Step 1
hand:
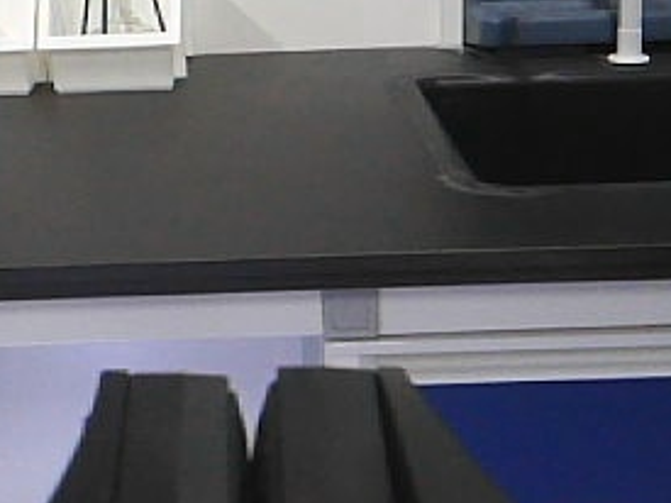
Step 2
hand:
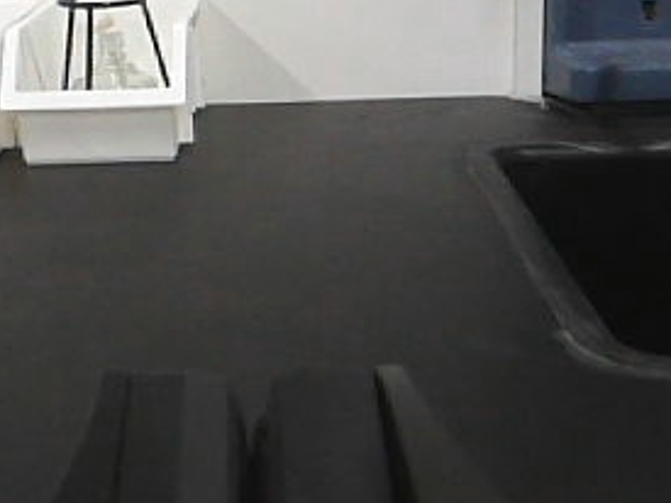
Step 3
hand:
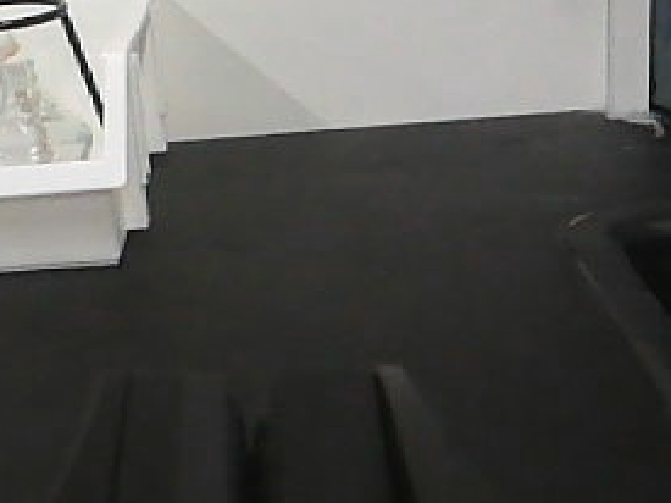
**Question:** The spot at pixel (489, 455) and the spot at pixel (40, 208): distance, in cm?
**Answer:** 28.7cm

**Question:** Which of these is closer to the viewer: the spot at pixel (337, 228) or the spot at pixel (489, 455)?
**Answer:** The spot at pixel (489, 455)

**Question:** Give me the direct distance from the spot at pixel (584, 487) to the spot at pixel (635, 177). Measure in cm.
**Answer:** 32.5cm

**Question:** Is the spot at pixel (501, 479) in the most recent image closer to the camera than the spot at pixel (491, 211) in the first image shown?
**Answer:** Yes

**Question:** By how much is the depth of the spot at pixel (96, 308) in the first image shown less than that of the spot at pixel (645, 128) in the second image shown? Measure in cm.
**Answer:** 27.3cm

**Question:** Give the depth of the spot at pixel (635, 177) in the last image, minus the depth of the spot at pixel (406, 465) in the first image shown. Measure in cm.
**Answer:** 64.3cm

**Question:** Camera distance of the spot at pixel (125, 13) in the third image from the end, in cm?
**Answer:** 136.3cm

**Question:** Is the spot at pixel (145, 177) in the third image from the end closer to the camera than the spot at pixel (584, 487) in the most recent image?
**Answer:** No

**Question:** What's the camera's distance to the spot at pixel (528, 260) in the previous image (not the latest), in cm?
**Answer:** 77.7cm

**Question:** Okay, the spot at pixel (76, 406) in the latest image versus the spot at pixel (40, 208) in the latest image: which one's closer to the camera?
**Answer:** The spot at pixel (76, 406) in the latest image

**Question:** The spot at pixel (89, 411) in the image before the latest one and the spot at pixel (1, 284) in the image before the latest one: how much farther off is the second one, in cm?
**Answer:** 15.9cm

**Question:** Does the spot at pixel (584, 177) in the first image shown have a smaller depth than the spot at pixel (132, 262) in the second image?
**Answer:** No

